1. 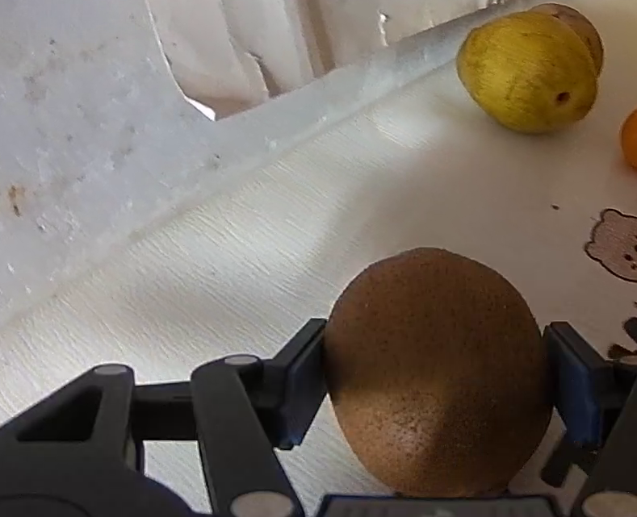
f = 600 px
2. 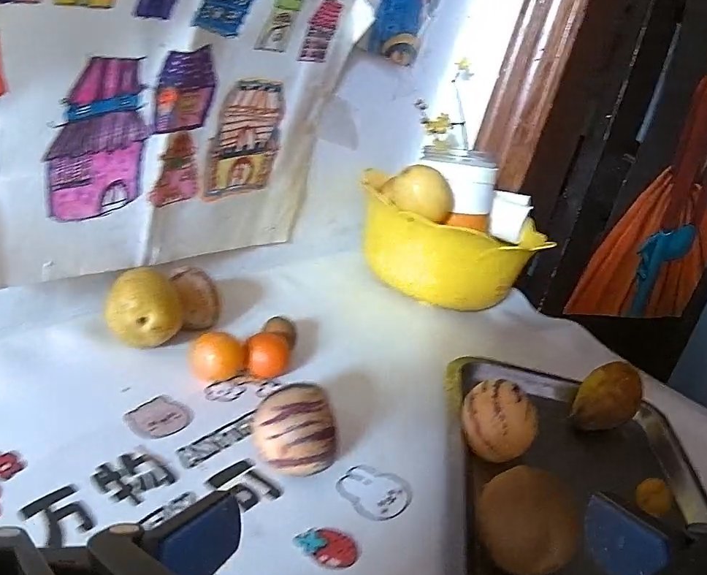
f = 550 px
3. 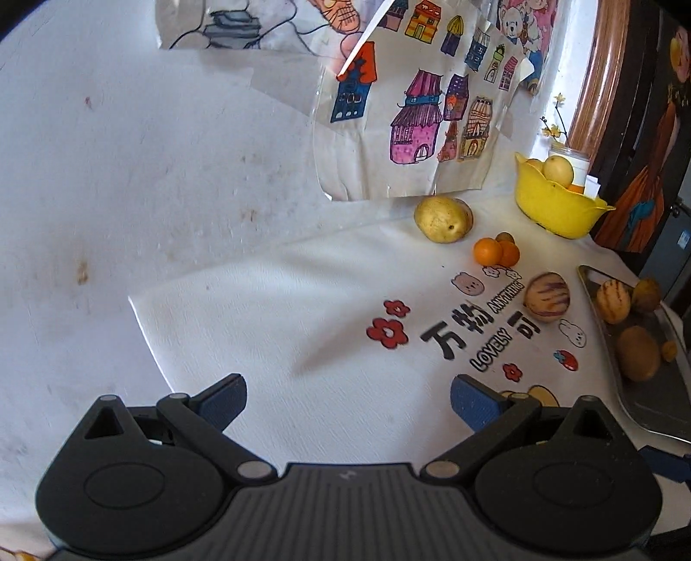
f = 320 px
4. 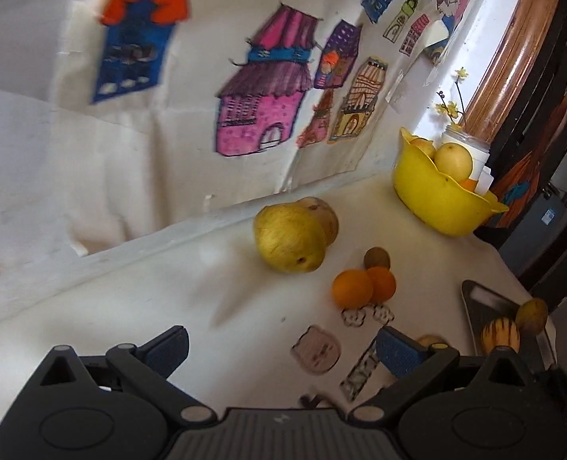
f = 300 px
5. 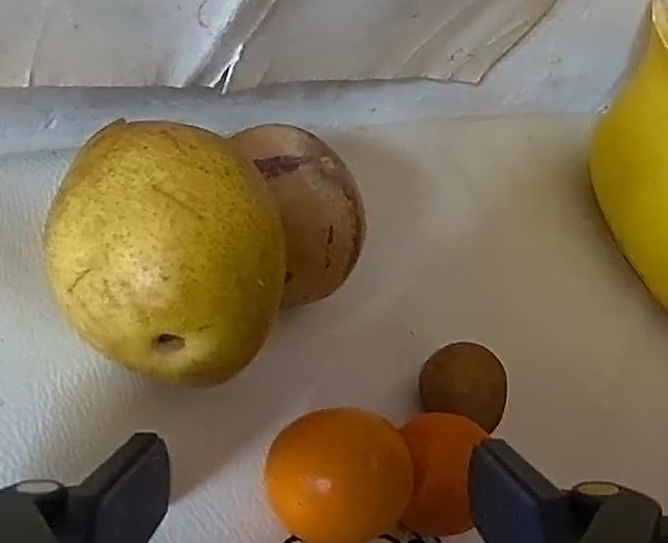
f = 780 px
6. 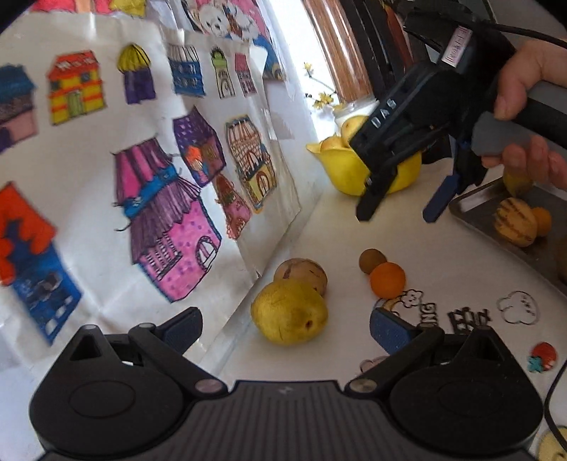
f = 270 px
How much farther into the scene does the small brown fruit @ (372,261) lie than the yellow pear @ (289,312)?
0.062 metres.
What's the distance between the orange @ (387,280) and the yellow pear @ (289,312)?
That's roughly 0.091 metres.
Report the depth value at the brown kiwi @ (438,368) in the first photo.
Estimated at 0.118 metres.
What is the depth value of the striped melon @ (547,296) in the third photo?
0.262 metres from the camera.
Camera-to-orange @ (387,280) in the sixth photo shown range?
The camera is 0.213 metres from the orange @ (387,280) in the sixth photo shown.
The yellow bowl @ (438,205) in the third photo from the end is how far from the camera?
The camera is 0.385 metres from the yellow bowl @ (438,205) in the third photo from the end.
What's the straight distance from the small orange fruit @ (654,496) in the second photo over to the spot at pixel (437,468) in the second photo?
About 0.152 metres.
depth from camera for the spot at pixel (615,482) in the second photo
Its depth is about 0.340 metres.
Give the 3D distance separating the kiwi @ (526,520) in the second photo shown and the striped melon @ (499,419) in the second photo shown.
About 0.090 metres apart.
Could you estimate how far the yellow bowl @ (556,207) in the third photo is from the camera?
It's about 0.446 metres away.
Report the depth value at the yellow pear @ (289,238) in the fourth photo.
Roughly 0.213 metres.
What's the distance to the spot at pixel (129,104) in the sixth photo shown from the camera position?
About 0.136 metres from the camera.
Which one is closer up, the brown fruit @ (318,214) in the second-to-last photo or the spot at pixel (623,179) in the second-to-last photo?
Should be the brown fruit @ (318,214) in the second-to-last photo.
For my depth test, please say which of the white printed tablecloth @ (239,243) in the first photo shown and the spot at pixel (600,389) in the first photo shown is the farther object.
The white printed tablecloth @ (239,243) in the first photo shown is more distant.
